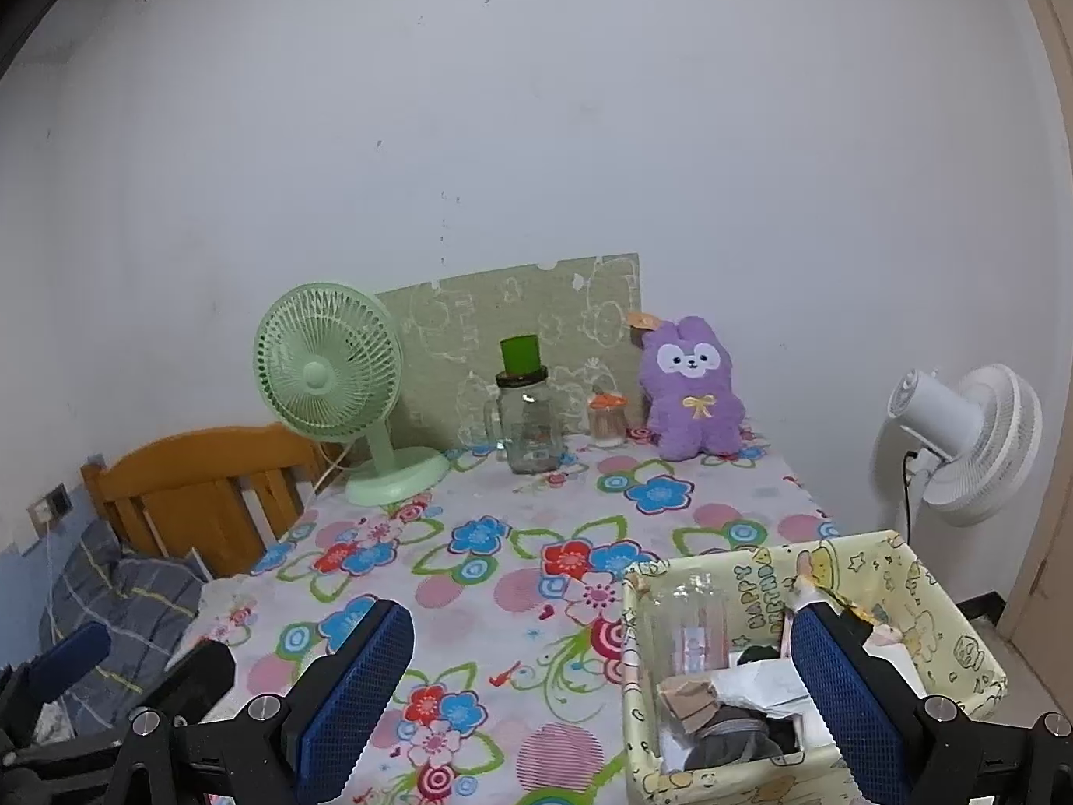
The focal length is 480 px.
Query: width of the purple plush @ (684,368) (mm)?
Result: Roughly 121 millimeters.
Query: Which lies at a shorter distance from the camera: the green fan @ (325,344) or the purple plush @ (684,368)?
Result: The green fan.
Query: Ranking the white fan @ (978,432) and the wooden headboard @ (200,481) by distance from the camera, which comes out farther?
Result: The wooden headboard.
